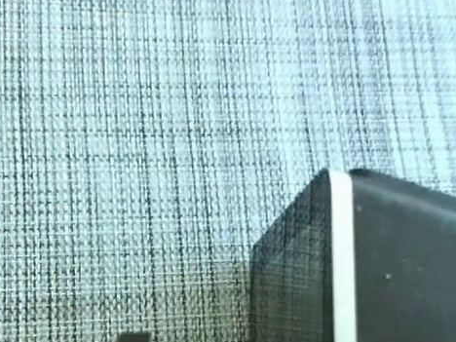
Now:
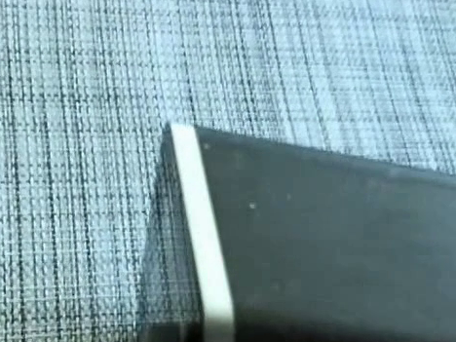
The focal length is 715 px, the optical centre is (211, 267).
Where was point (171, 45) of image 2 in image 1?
[290, 75]
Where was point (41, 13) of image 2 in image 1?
[169, 46]
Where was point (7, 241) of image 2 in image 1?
[142, 273]
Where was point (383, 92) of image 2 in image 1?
out of view
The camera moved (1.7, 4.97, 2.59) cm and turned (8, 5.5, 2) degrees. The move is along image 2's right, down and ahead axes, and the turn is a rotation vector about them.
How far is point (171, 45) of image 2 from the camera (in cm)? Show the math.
Same point in image 1: (290, 75)
Lens distortion: small
With the camera's turn undone = (290, 75) rotated by (-8, -5.5, -2) degrees = (215, 178)
Parallax in y = 178 − 45 = 133 px
Pixels from centre = 178 − 267 = -89 px
Depth = (focal length × move down − pixels from centre × move ahead) ÷ parallax = (715 × 4.97 − (-89) × 2.59) ÷ 133 = (3553.55 − (-230.51)) ÷ 133 = 3784.06 ÷ 133 = 28.5 cm
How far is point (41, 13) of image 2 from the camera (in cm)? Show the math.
Same point in image 1: (169, 46)
Lens distortion: small
With the camera's turn undone = (169, 46) rotated by (-8, -5.5, -2) degrees = (96, 153)
Parallax in y = 153 − 13 = 140 px
Pixels from centre = 153 − 267 = -114 px
Depth = (focal length × move down − pixels from centre × move ahead) ÷ parallax = (715 × 4.97 − (-114) × 2.59) ÷ 140 = (3553.55 − (-295.26)) ÷ 140 = 3848.81 ÷ 140 = 27.5 cm
